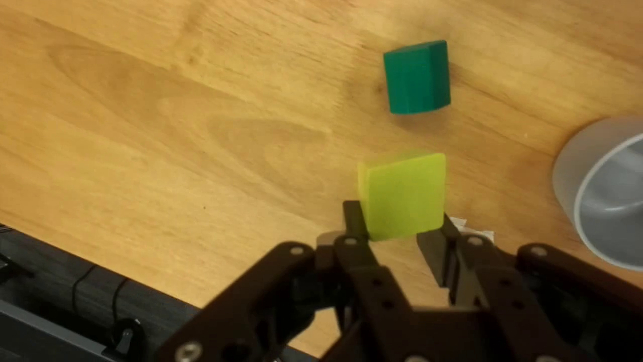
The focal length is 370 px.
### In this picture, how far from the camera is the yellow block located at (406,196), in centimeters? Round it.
I'd say 14 cm.

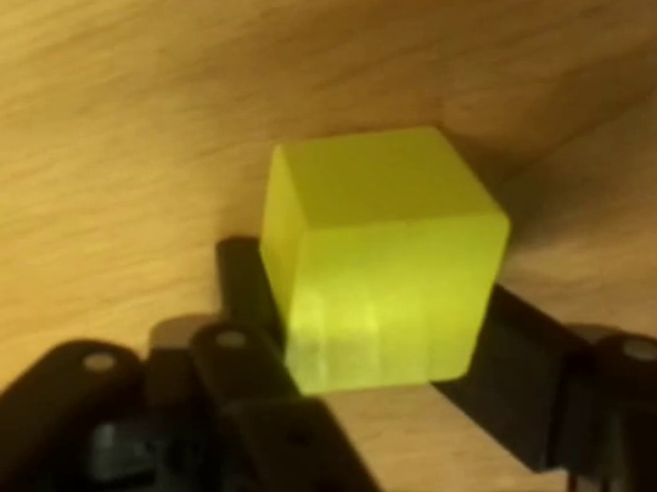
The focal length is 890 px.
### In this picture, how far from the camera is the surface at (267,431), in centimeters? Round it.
I'd say 10 cm.

